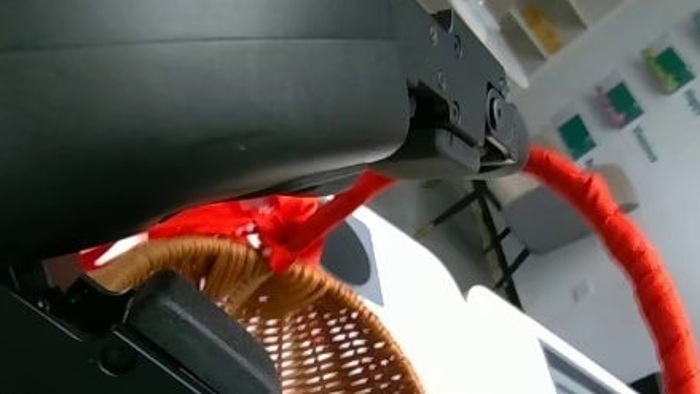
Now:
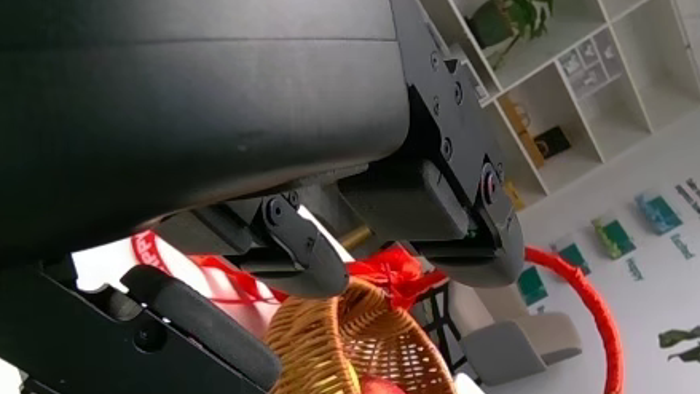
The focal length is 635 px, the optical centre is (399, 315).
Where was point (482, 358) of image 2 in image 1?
[527, 226]
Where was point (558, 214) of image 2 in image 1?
[601, 50]
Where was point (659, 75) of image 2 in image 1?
out of view
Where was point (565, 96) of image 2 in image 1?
out of view
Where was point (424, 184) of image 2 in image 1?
on the gripper
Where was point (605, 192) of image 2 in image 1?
[655, 14]
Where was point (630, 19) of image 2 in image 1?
out of view
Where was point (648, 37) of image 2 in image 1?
out of view
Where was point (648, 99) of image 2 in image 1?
out of view
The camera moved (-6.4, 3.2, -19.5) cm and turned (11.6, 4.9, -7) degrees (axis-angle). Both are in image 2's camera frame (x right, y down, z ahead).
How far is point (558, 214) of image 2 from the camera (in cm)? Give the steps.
In image 1: (601, 50)
Lens distortion: small
With the camera's turn undone = (601, 50) rotated by (-11.6, -4.9, 7) degrees = (554, 216)
Shift in x = 554 - 558 = -4 px, too small to triangulate
Depth by eye ≈ 383.9 cm
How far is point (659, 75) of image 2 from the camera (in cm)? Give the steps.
In image 1: out of view, so can't triangulate
Depth by eye ≈ 371.5 cm
